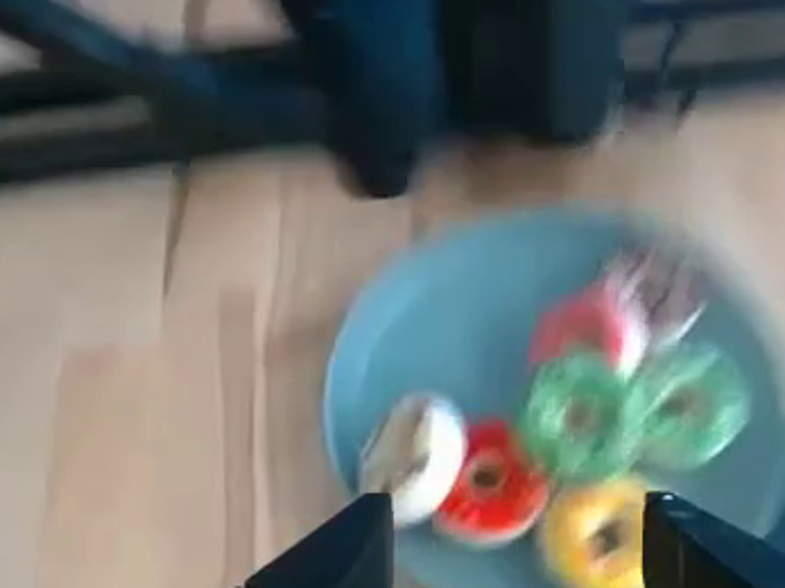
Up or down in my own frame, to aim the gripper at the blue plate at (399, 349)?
Down
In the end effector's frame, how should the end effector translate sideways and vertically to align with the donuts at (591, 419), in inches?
1.6 inches right and 1.8 inches down
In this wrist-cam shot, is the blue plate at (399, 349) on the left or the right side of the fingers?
Left
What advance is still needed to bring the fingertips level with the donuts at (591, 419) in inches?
5.9 inches
